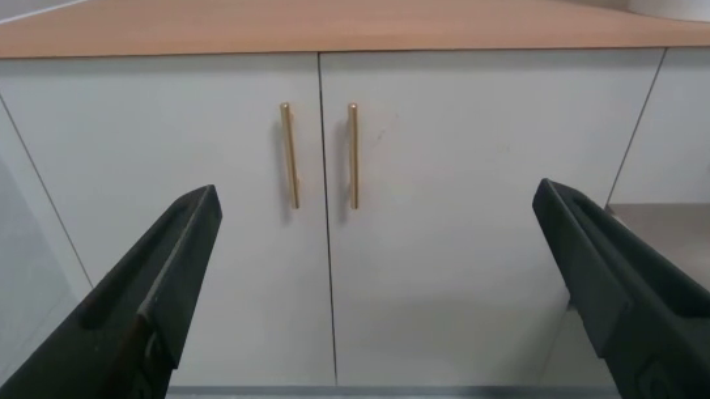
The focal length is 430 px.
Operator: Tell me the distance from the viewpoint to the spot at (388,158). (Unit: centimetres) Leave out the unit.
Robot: 56.7
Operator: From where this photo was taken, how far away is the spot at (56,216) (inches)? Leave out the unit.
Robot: 23.9
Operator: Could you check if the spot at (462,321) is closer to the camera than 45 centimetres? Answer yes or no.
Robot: no
